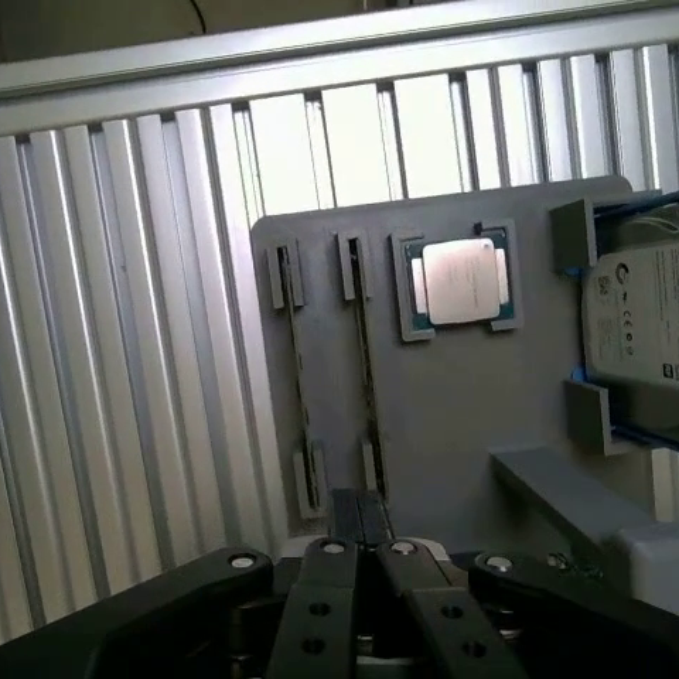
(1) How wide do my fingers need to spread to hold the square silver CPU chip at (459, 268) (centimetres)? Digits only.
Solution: 3.8
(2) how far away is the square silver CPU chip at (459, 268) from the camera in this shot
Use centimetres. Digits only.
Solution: 28.8
